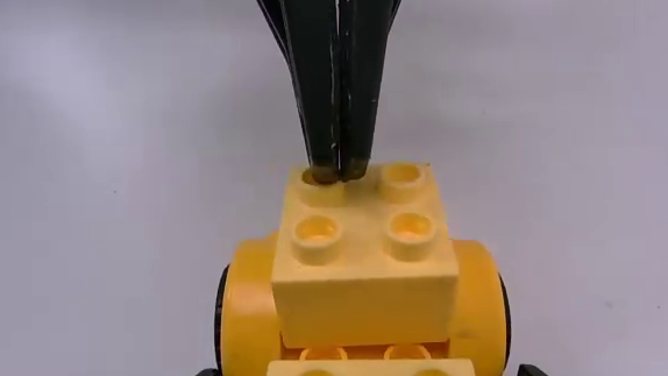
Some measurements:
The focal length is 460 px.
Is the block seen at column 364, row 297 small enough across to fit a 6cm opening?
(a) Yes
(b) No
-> (a) Yes
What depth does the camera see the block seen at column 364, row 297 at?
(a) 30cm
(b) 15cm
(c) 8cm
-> (c) 8cm
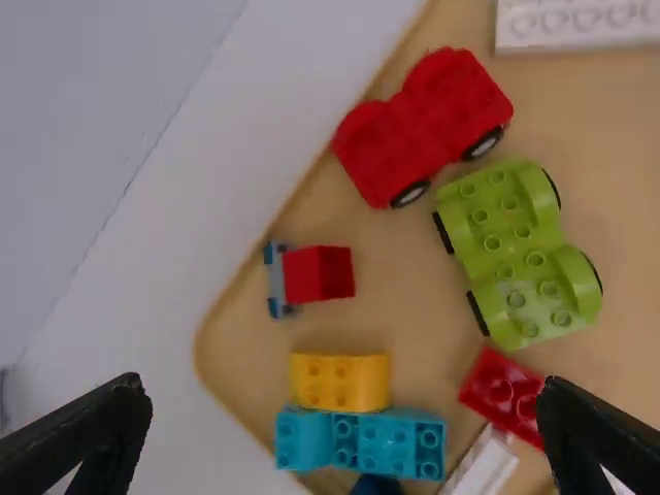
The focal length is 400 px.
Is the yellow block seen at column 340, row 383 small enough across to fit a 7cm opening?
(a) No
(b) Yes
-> (b) Yes
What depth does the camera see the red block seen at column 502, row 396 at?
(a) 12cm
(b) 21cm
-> (b) 21cm
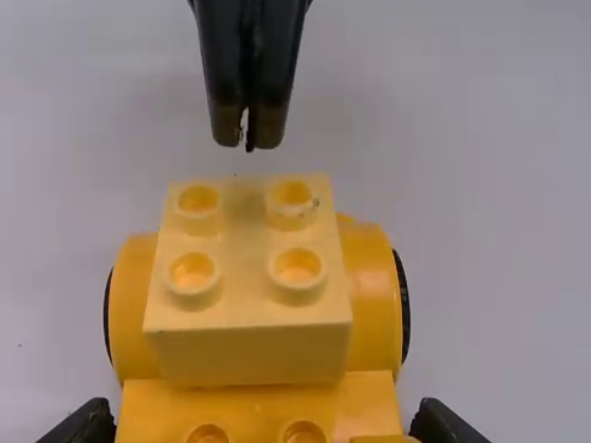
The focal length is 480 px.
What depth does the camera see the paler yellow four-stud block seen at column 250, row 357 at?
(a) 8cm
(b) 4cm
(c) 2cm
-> (a) 8cm
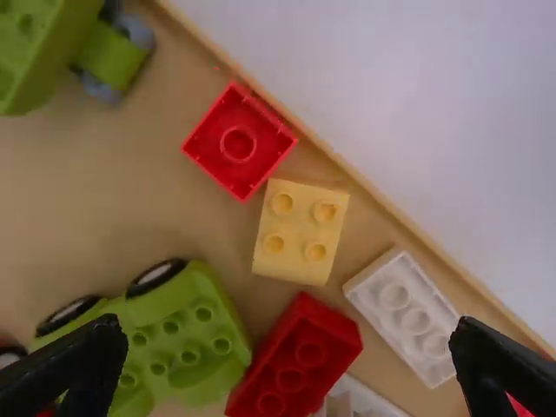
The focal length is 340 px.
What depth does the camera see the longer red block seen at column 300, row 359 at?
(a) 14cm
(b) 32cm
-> (a) 14cm
